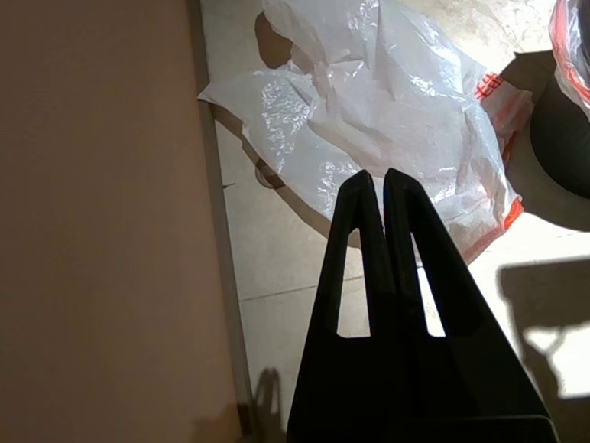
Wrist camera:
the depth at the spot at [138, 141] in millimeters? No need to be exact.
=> ~478 millimeters
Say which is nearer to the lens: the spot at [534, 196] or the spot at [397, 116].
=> The spot at [397, 116]
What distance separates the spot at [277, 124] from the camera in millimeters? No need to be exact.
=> ~692 millimeters
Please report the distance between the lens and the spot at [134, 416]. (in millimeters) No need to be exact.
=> ~376 millimeters
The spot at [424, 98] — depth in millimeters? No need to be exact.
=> ~557 millimeters
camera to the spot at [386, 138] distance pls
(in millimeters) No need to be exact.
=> ~581 millimeters
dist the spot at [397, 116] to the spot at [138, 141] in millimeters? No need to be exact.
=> ~281 millimeters
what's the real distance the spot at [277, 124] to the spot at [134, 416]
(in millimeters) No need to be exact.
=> ~428 millimeters
